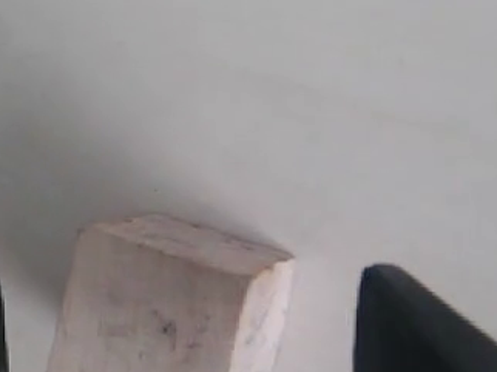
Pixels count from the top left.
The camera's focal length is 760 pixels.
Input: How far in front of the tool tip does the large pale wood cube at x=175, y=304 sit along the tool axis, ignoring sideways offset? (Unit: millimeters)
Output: Approximately 29 mm.
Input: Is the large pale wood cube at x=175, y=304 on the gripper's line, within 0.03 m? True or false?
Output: True.
